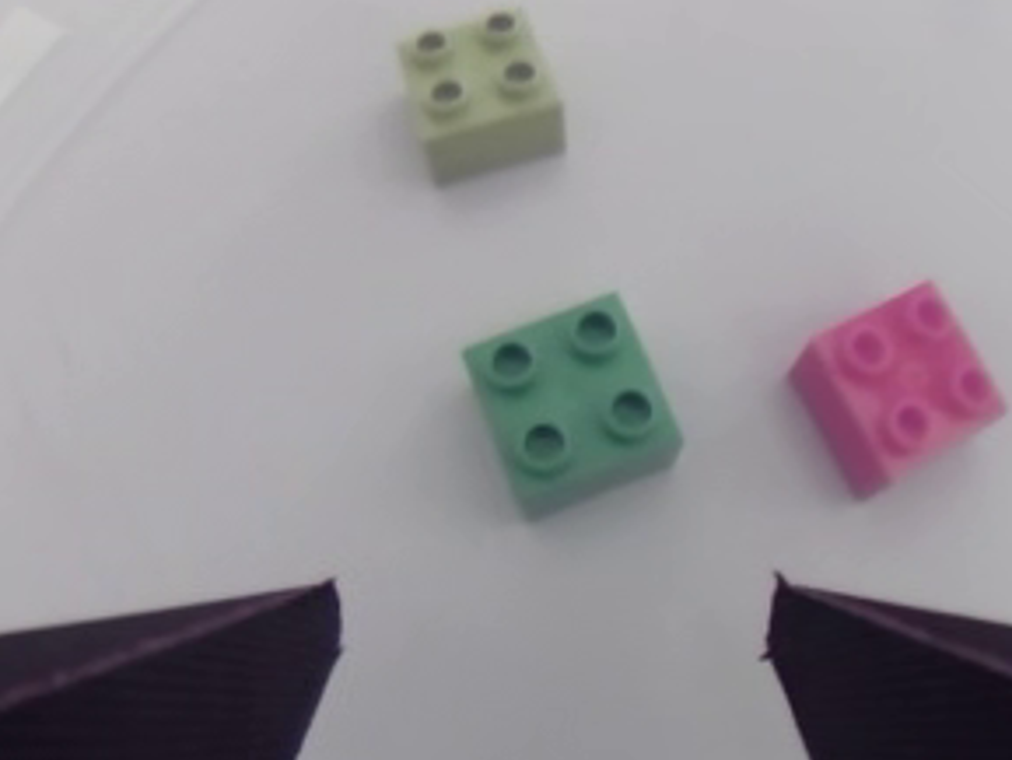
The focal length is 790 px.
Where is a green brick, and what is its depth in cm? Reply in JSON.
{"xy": [576, 401], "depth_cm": 14.1}
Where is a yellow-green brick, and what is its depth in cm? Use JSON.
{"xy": [481, 92], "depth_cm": 16.2}
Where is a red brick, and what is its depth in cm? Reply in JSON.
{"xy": [898, 383], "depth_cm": 14.0}
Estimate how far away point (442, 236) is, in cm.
17.3
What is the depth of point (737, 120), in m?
0.18
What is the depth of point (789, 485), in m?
0.15
